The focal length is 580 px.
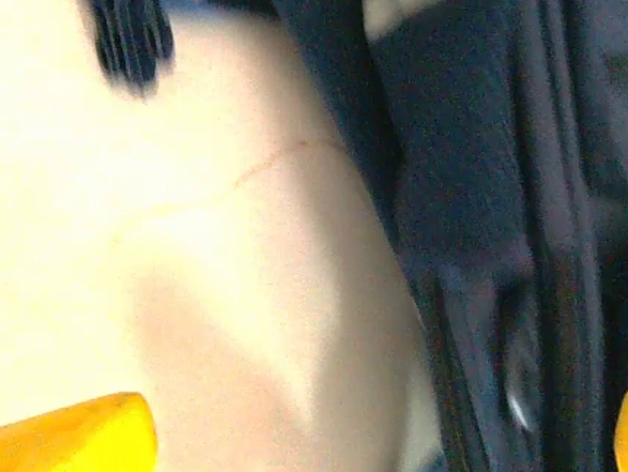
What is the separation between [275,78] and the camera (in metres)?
0.181

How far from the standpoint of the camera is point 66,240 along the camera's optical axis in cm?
15.7

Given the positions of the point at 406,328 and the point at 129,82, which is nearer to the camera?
the point at 129,82

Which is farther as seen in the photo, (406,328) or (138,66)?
(406,328)

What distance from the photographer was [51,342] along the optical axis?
0.156 metres

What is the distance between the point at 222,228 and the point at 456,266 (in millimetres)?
71

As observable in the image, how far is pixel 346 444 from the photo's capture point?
0.653 feet

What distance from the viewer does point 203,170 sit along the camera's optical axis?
0.172m

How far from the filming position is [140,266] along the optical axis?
165mm

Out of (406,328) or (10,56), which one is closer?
(10,56)

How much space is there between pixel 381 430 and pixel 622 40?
0.155 metres

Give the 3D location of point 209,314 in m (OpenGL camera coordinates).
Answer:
(-0.030, -0.023, -0.175)

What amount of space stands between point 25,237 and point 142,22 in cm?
6.3

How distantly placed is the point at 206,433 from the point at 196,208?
0.218 feet

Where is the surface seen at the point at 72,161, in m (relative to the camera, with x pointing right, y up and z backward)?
(-0.063, 0.020, -0.156)

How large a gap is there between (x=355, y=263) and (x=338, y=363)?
0.034m

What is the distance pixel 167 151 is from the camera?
16.7 cm

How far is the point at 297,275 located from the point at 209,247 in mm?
30

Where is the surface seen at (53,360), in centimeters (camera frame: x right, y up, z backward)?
(-6.7, -3.2, -15.7)

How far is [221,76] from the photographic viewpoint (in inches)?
6.81

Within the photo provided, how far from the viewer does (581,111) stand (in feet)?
0.518
